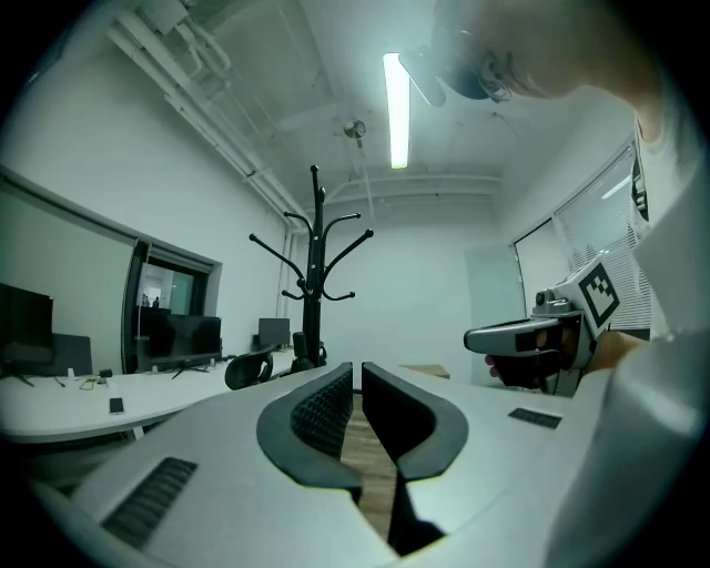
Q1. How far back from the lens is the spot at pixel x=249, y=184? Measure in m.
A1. 1.874 m.

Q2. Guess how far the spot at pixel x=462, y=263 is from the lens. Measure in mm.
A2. 2504 mm.

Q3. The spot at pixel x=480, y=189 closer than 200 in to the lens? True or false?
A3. True.

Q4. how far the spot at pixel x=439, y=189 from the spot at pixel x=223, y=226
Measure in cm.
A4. 336.9 cm.

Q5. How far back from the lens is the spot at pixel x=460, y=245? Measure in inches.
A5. 100.7 in.

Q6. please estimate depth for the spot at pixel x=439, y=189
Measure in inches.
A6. 102.4 in.

